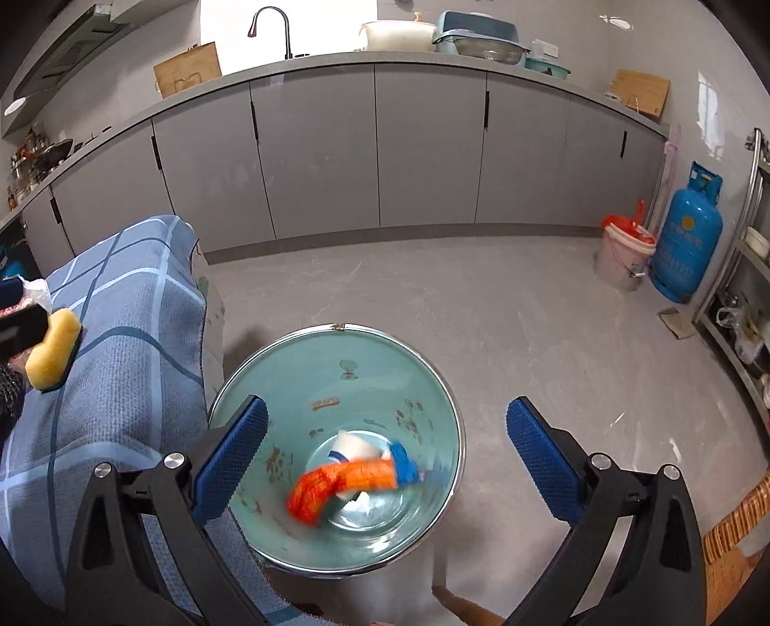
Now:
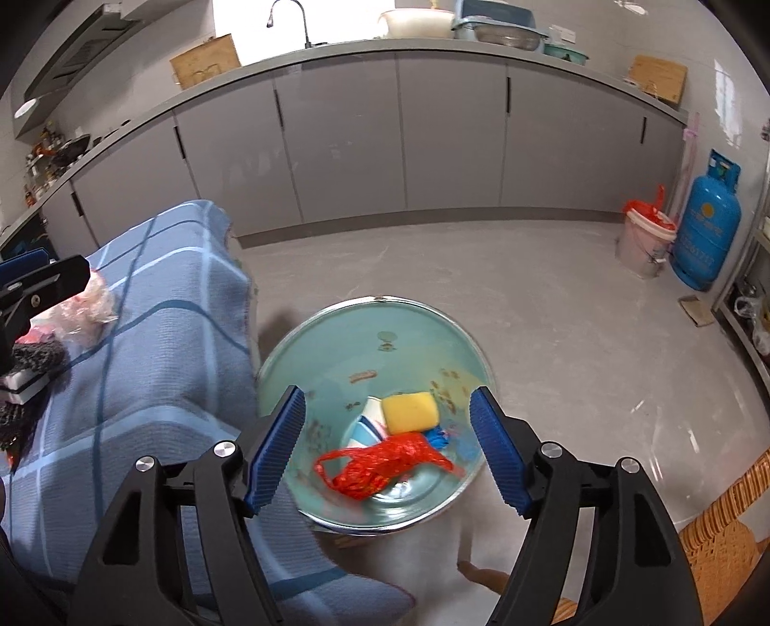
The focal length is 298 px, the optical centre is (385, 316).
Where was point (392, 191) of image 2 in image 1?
[366, 208]
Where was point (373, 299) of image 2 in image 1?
[333, 327]
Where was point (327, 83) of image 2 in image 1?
[304, 95]
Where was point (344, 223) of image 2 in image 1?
[317, 239]
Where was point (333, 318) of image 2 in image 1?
[292, 345]
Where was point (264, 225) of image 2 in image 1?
[237, 240]
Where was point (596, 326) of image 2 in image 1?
[573, 343]
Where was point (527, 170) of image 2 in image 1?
[504, 186]
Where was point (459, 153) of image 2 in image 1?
[435, 169]
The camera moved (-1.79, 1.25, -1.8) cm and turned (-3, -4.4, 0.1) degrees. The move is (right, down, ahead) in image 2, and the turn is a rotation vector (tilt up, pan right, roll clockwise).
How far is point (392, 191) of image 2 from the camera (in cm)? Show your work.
In image 1: (366, 208)
Lens distortion: too large to triangulate
Estimated depth ~ 107.8 cm
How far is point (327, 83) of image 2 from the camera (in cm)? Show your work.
In image 1: (304, 95)
Lens distortion: too large to triangulate
Estimated depth ~ 75.4 cm
